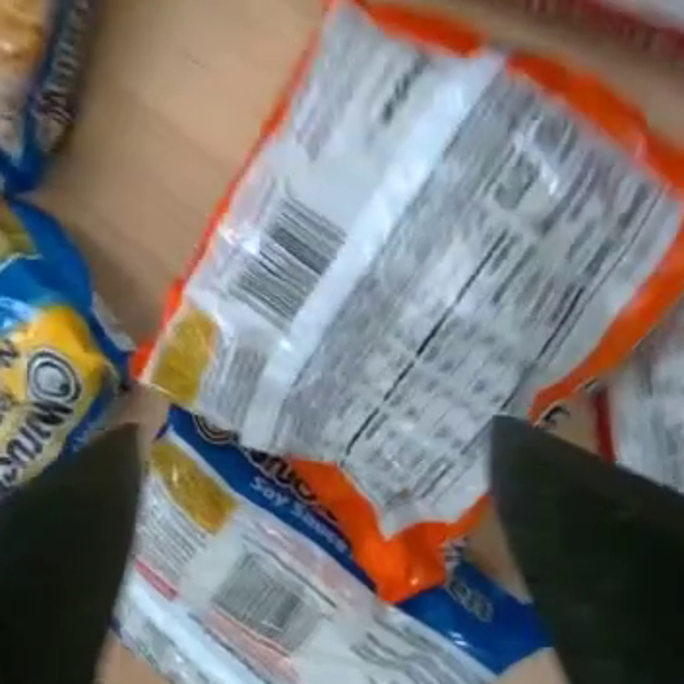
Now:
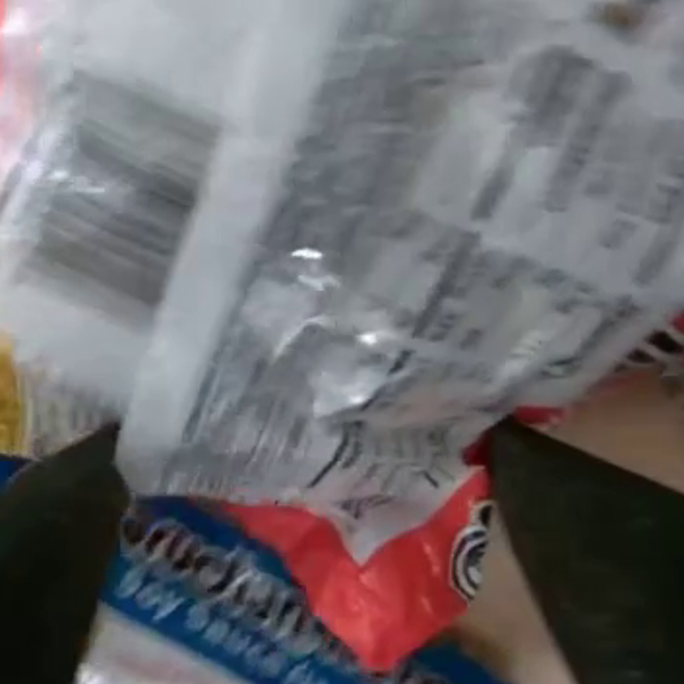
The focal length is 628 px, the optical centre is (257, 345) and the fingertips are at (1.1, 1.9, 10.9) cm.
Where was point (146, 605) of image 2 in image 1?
[268, 496]
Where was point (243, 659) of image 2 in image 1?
[325, 540]
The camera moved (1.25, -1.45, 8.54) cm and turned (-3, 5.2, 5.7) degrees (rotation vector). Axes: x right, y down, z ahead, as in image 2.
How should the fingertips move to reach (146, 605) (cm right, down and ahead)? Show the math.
In image 1: (268, 496)
Lens distortion: small
With the camera's turn undone = (268, 496) rotated by (3, -5.2, -5.7) degrees = (224, 463)
Parallax in y = 463 - 605 = -142 px
Pixels from centre = 463 - 345 = 118 px
Depth = (focal length * move down - pixels from centre * move ahead) / parallax = (628 * (-1.45) - 118 * 8.54) / (-142) = (-910.6 - 1007.72) / (-142) = -1918.32 / (-142) = 13.5 cm
Right of the camera = (x - centre x) * depth / focal length = (146 - 257) * 13.5 / 628 = -2.4 cm
Down from the camera = (y - centre y) * depth / focal length = (605 - 345) * 13.5 / 628 = 5.6 cm
From the fingertips = (right, down, depth) - fingertips = (-2.4, 5.6, 13.5) - (1.1, 1.9, 10.9) = (-3.5, 3.7, 2.6) cm
If I closed now, would that point be between the fingertips? no
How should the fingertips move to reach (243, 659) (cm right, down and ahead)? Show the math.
In image 1: (325, 540)
Lens distortion: small
With the camera's turn undone = (325, 540) rotated by (3, -5.2, -5.7) degrees = (284, 499)
Parallax in y = 499 - 659 = -160 px
Pixels from centre = 499 - 345 = 154 px
Depth = (focal length * move down - pixels from centre * move ahead) / parallax = (628 * (-1.45) - 154 * 8.54) / (-160) = (-910.6 - 1315.16) / (-160) = -2225.76 / (-160) = 13.9 cm
Right of the camera = (x - centre x) * depth / focal length = (243 - 257) * 13.9 / 628 = -0.3 cm
Down from the camera = (y - centre y) * depth / focal length = (659 - 345) * 13.9 / 628 = 7.0 cm
From the fingertips = (right, down, depth) - fingertips = (-0.3, 7.0, 13.9) - (1.1, 1.9, 10.9) = (-1.4, 5.1, 3.0) cm
If I closed now, would that point be between the fingertips? no
